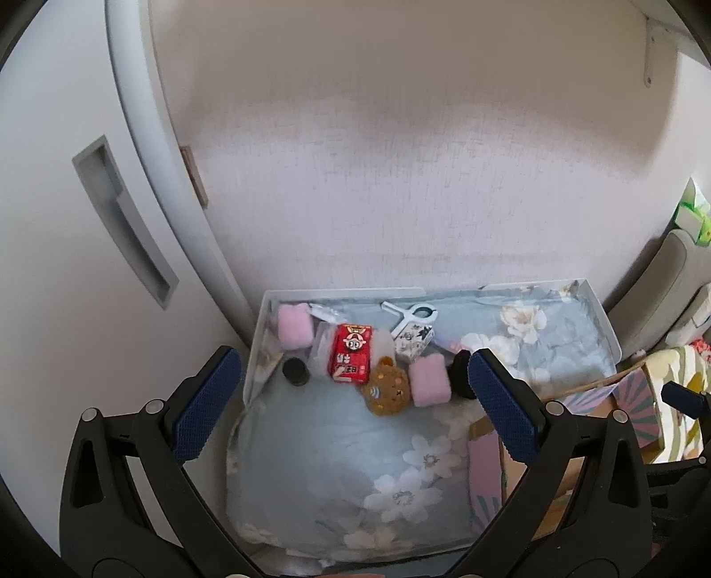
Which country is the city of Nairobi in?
Nairobi is in Kenya.

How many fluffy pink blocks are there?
There are two fluffy pink blocks.

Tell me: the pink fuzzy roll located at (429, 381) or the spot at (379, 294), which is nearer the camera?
The pink fuzzy roll located at (429, 381)

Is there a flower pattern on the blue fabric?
Yes, the blue fabric has a pattern of pale flowers.

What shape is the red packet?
Roughly rectangular

